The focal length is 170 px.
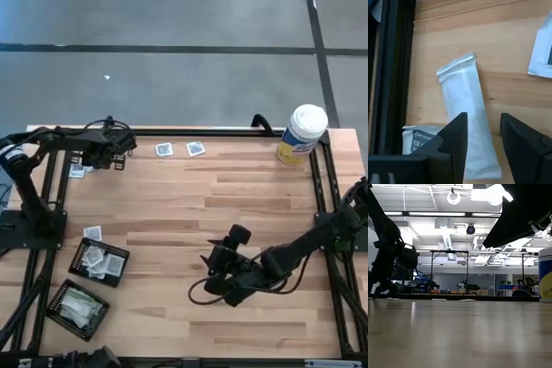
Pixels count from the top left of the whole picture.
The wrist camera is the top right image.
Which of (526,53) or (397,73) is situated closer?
(526,53)

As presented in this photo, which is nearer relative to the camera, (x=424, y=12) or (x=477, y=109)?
(x=477, y=109)

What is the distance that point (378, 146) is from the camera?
15.5 cm

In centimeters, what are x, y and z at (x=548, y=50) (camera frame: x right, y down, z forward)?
(5.5, -2.6, 9.9)

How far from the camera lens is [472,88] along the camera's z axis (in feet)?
0.403

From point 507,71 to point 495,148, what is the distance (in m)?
0.054

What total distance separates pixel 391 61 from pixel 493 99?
9.6 centimetres

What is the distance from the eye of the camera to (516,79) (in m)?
0.108

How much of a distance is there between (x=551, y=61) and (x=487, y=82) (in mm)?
43

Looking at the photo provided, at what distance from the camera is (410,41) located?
0.516ft

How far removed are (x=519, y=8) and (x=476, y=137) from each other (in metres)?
0.094

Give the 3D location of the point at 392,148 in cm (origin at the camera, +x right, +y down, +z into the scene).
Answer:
(-6.0, 5.0, 15.0)

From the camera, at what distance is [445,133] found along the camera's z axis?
7.5cm

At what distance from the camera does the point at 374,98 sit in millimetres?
157

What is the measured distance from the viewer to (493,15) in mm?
119

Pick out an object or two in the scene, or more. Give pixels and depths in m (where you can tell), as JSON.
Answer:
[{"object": "narrow white strip wrapper", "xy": [469, 112]}, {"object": "black frame rail", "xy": [390, 76], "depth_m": 0.148}]

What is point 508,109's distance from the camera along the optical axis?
0.357 feet

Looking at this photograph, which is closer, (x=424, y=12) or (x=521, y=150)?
(x=521, y=150)
